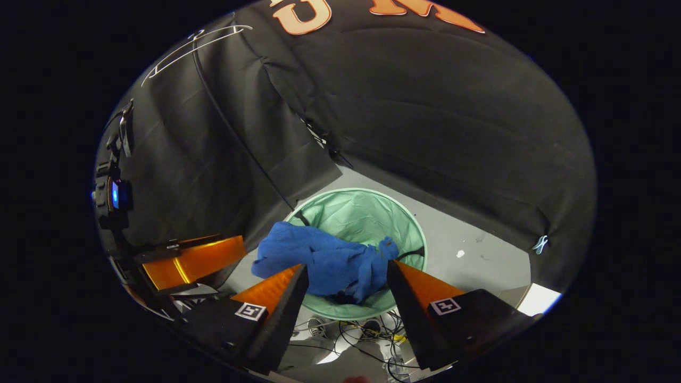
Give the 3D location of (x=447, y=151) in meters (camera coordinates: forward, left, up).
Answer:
(0.576, -0.428, 0.204)

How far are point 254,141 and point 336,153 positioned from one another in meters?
0.502

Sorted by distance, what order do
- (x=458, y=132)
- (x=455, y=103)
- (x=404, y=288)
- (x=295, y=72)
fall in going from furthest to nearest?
1. (x=295, y=72)
2. (x=458, y=132)
3. (x=455, y=103)
4. (x=404, y=288)

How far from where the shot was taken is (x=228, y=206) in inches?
32.73

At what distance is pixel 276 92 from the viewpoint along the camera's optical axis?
2.408 ft

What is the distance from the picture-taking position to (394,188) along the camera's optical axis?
0.969 meters

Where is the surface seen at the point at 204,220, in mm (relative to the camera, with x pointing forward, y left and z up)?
(728, 788, -162)

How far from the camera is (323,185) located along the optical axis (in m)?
1.090

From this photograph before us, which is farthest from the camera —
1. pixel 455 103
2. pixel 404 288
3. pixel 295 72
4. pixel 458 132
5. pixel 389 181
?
pixel 389 181

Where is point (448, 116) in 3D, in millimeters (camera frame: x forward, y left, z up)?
(460, -380, 322)

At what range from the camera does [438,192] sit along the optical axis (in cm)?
77.7

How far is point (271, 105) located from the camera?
751 millimetres

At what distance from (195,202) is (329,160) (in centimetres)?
84.7

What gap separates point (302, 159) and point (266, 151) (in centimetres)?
22.2

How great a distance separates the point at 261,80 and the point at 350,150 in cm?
70.5

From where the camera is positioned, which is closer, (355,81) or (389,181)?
(355,81)

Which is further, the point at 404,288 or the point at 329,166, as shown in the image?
the point at 329,166

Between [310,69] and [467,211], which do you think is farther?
[467,211]

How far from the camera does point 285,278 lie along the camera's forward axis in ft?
0.388

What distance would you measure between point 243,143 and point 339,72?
2.037ft

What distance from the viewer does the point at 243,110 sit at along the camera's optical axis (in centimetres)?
67.2

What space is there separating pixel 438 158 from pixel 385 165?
0.302 metres

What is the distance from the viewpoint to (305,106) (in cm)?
82.0
